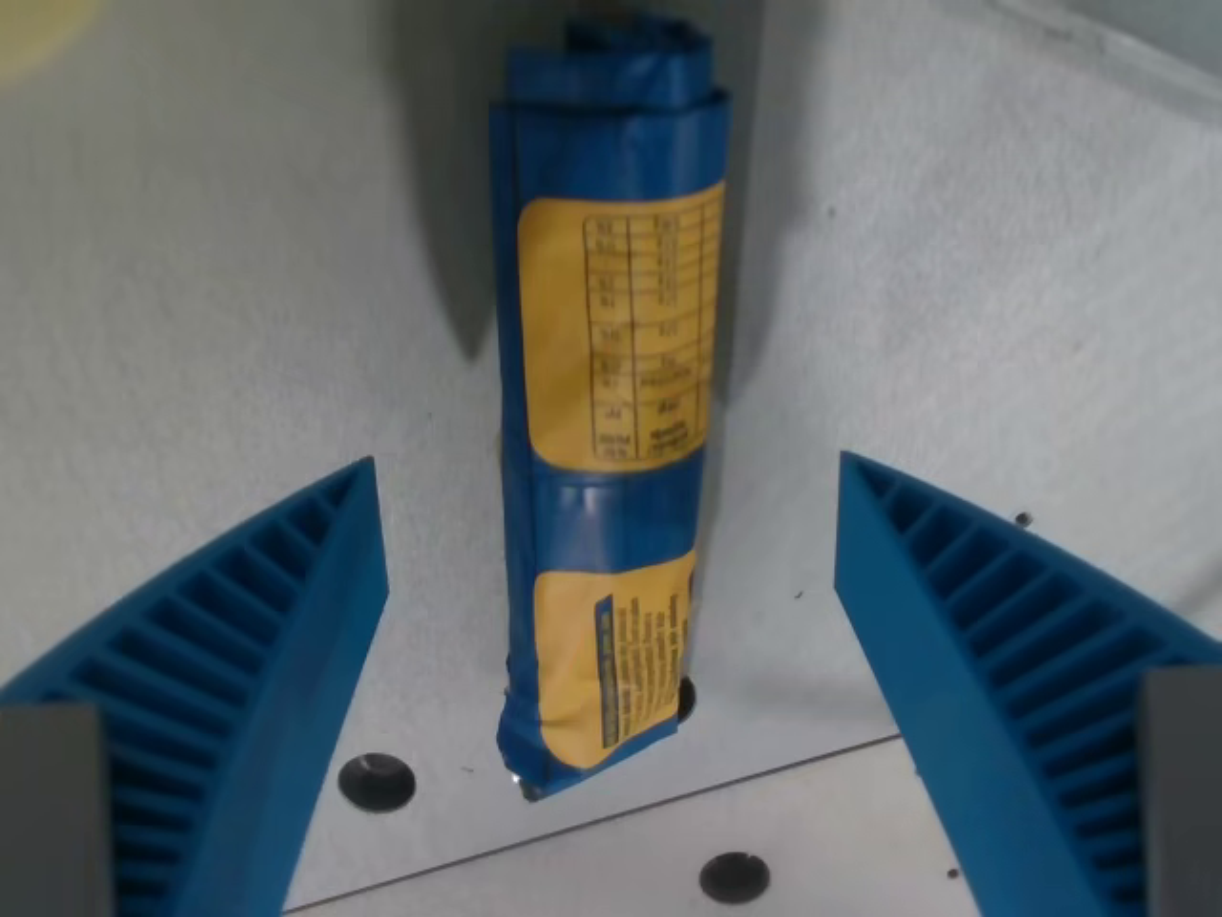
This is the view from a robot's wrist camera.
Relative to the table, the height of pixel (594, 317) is 2.7cm.
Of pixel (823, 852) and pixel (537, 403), pixel (823, 852) is lower.
